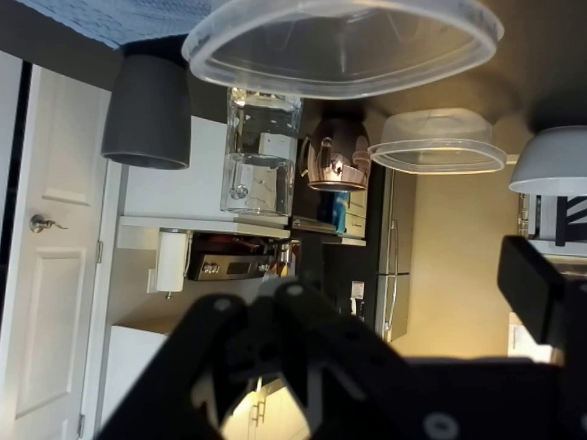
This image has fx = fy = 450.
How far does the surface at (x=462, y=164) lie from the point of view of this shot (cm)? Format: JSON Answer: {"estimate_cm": 62.7}
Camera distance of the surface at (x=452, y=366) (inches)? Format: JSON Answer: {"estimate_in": 3.7}
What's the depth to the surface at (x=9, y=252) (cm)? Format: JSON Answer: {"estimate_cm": 173.5}
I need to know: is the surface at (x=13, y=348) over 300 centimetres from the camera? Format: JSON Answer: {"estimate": false}
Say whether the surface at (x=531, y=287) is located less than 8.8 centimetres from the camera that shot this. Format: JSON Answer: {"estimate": false}
